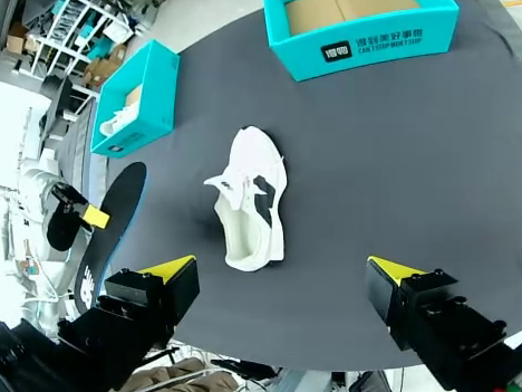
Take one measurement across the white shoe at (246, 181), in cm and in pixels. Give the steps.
Actual size ≈ 26.1 cm
Edges: (234, 137), (268, 261)
Size in pixels = sqrt((268 - 234)^2 + (261 - 137)^2) = 129 px
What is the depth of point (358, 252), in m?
0.407
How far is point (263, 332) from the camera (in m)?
0.454
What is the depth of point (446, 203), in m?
0.353
